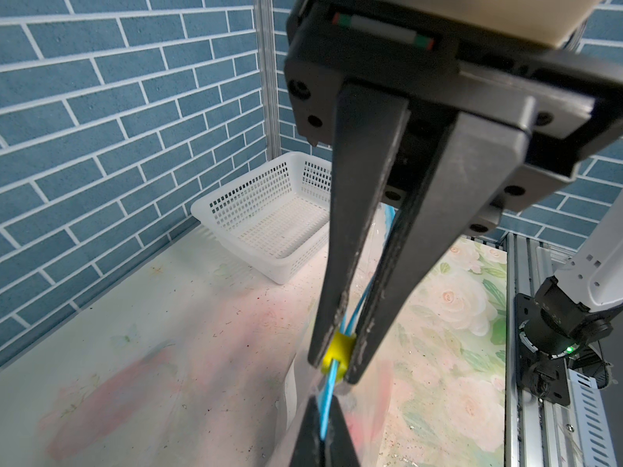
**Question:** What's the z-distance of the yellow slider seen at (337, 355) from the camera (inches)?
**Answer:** Around 3.5 in.

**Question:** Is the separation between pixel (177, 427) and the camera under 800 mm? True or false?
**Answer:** True.

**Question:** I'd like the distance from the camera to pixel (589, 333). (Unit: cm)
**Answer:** It's about 33.7 cm away.

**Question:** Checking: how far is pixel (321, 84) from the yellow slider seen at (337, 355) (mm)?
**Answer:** About 82 mm, straight-line.

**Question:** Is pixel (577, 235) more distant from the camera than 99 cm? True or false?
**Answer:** False.

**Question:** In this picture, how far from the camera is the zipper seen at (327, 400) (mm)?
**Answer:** It's about 76 mm away.

